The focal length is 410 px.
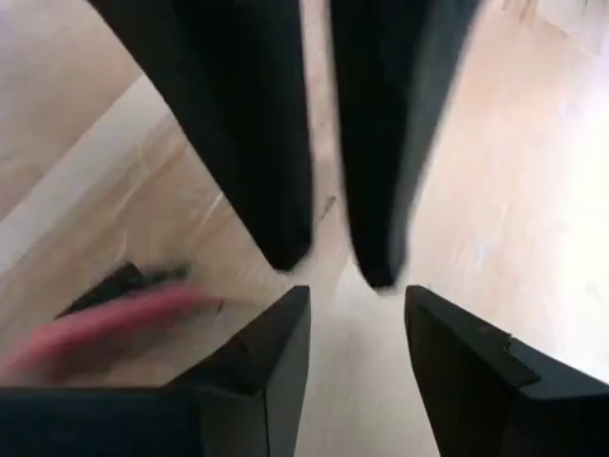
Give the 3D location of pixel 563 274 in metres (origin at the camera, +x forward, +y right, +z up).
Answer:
(0.155, 0.100, -0.018)

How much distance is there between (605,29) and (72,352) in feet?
1.038

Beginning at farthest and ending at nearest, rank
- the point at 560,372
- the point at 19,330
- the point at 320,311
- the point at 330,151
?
the point at 330,151, the point at 320,311, the point at 19,330, the point at 560,372

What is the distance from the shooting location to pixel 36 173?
11.2 cm

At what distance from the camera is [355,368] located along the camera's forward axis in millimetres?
117

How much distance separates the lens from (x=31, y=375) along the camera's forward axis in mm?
95

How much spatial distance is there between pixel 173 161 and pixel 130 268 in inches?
1.37

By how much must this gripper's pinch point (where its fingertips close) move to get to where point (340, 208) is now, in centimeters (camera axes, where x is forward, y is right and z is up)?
(2.7, -0.2, 2.6)

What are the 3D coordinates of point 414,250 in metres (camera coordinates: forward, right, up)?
(0.139, 0.037, -0.008)

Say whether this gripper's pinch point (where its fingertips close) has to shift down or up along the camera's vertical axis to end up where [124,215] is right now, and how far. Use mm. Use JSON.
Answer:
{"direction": "up", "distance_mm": 23}

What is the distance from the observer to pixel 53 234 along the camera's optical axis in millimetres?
108

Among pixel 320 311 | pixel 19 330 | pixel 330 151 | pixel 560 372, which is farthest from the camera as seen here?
pixel 330 151

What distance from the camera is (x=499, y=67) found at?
0.193 meters

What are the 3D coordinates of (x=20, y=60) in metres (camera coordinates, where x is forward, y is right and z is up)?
(0.124, -0.084, 0.050)

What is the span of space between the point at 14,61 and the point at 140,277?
7.6 cm

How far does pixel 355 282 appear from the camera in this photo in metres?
0.127

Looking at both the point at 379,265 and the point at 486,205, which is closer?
the point at 379,265

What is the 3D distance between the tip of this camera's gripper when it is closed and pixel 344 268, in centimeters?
2.1

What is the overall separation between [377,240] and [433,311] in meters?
0.030

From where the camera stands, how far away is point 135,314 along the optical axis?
0.343 ft

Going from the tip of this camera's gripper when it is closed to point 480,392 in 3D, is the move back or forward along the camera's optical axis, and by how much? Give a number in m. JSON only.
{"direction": "back", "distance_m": 0.043}

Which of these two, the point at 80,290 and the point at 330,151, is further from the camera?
the point at 330,151

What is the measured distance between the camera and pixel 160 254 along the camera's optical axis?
0.372 feet

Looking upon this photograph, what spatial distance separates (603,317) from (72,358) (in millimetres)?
178

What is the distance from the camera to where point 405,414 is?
0.116 meters

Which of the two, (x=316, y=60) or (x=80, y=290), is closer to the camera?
(x=80, y=290)

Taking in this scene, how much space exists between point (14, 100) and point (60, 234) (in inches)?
1.70
